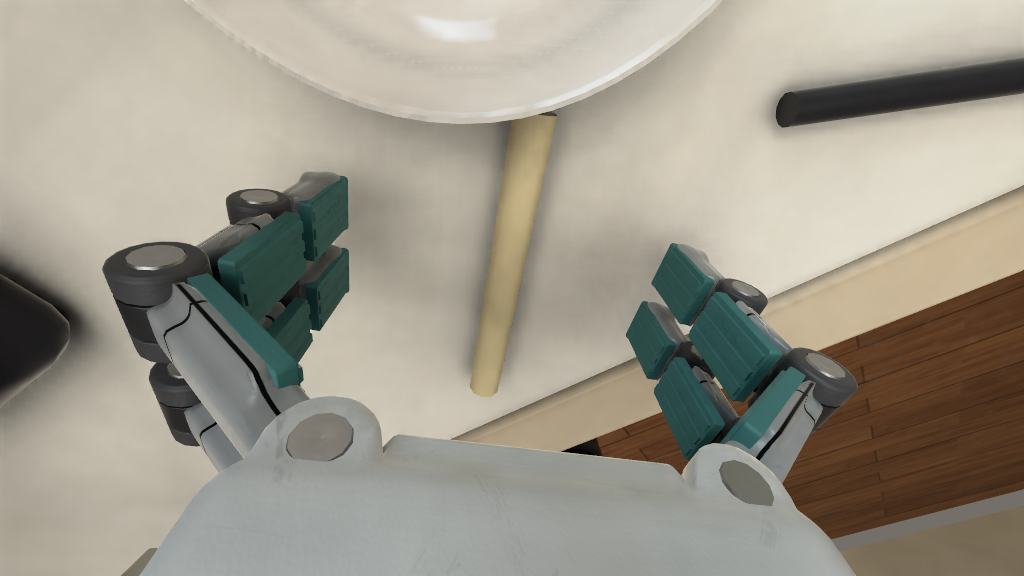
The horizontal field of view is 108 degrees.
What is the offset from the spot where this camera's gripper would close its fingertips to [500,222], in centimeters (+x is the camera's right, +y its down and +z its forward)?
(-0.2, -1.7, -0.1)

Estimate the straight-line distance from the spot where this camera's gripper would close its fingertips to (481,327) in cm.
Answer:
4.3

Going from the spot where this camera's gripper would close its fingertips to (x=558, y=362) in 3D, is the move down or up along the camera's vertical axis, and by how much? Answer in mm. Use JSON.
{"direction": "down", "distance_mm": 50}

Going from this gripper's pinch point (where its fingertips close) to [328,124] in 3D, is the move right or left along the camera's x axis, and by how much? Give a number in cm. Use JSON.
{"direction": "left", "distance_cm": 6.6}

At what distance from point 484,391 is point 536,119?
13.4cm

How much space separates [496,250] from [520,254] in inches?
0.40

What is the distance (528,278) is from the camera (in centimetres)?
17.8

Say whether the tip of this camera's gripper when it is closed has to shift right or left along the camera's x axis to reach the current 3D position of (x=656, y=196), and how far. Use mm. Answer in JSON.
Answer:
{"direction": "right", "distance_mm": 63}

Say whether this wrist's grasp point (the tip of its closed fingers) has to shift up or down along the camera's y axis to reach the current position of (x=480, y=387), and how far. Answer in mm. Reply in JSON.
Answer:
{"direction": "down", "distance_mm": 61}

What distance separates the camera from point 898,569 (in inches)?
93.07

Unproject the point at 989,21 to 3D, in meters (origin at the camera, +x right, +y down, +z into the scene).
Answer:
(0.163, -0.091, 0.127)

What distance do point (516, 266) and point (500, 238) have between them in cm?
1.4

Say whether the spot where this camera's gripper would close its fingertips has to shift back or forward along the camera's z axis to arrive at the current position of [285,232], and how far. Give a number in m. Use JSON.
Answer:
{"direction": "back", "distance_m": 0.055}

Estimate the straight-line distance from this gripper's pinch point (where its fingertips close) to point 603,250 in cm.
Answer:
5.0

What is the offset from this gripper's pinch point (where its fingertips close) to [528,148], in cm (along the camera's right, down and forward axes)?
(0.8, -4.0, -1.9)

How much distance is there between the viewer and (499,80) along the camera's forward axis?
10.1cm

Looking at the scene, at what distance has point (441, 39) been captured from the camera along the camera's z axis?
110 millimetres

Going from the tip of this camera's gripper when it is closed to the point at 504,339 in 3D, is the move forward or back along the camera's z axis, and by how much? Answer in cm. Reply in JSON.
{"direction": "forward", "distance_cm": 3.1}

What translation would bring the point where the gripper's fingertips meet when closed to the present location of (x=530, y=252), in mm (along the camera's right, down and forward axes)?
(11, -7, 21)

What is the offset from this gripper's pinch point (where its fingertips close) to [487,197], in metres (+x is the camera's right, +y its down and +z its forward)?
(-0.008, -0.029, 0.007)
